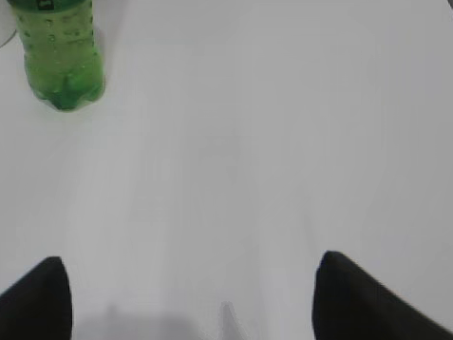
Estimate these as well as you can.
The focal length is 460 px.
To get my fingers lined up with the green bottle seen at (x=53, y=12), which way and how far do I move sideways, in centimeters? Roughly is fine.
8 cm left to line up with the green bottle seen at (x=53, y=12).
Up or down relative to the camera picture to get the arm pointing at the green bottle seen at (x=53, y=12)?
In the picture, up.
The green bottle seen at (x=53, y=12): how far in front of the fingers, along the direction the hand points, in centimeters? Roughly is fine.
Estimated 21 cm.
